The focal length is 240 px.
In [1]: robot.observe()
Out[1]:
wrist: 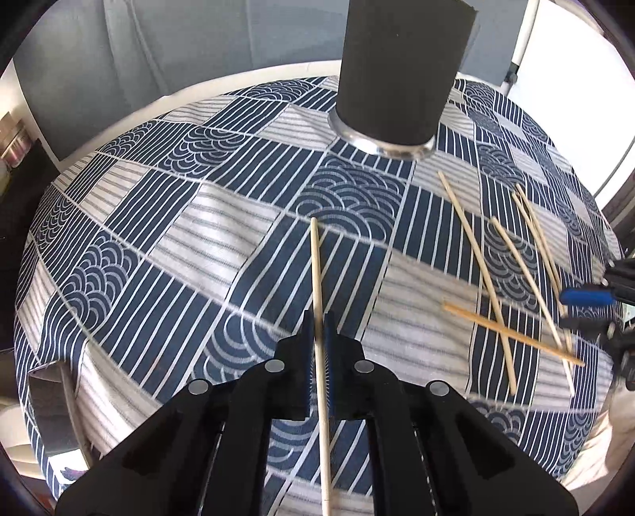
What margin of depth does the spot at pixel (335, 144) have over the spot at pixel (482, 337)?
7.8 centimetres
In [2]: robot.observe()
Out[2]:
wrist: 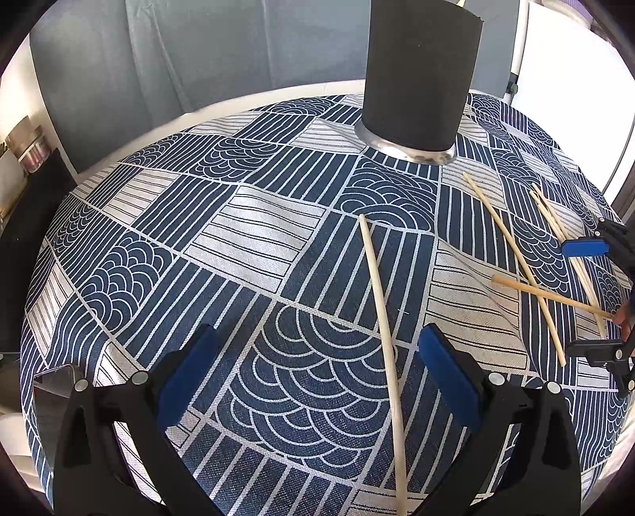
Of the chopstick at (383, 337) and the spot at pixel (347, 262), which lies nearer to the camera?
The chopstick at (383, 337)
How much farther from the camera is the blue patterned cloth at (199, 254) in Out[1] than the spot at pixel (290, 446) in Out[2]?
6.2 centimetres
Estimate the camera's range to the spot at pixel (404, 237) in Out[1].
16.0 centimetres
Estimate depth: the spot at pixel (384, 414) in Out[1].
5.7 centimetres
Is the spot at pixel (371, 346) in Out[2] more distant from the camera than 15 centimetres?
No
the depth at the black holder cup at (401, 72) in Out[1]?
13.7 centimetres
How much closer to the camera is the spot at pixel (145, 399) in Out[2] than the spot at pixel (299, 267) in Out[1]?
9.1 centimetres
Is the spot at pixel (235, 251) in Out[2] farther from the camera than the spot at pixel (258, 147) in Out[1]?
No
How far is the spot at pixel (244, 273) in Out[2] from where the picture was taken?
13.6 centimetres
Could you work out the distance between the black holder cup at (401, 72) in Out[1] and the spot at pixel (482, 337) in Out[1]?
19.7 centimetres
